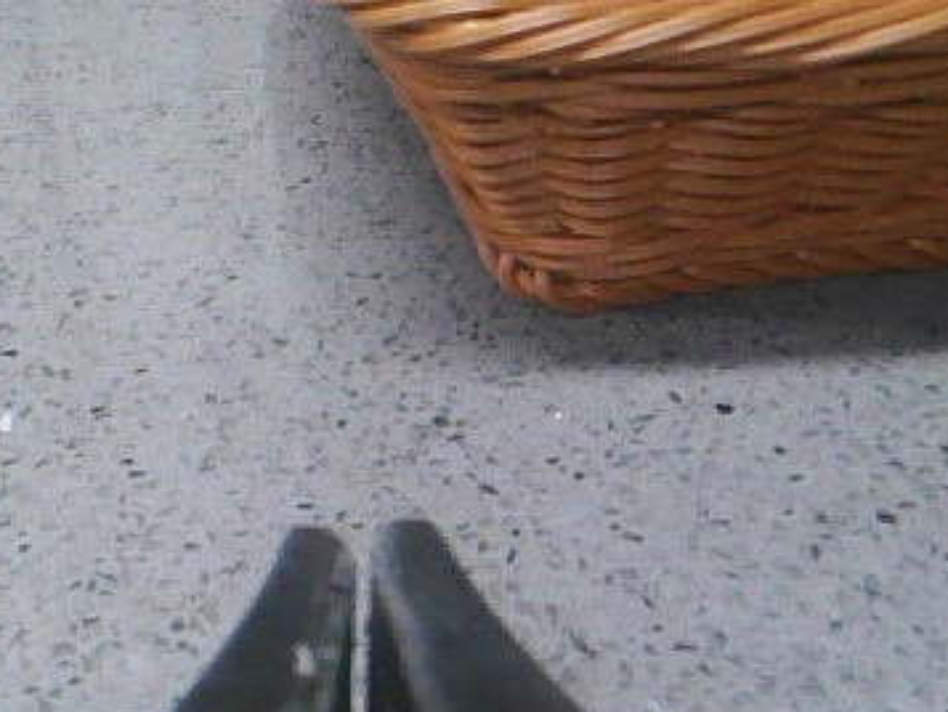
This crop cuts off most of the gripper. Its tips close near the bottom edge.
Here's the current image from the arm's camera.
Tell me the sideways distance I'd have to cover to line up with the brown wicker basket at pixel (776, 120). Report lengths in centimetres. -> right: 6.2
Gripper-frame vertical error to the brown wicker basket at pixel (776, 120) (centimetres)? -> up: 3.1
How far ahead, along the approach direction, is the brown wicker basket at pixel (776, 120) from the gripper fingers (centimetres)? Just the number. -> 8.6
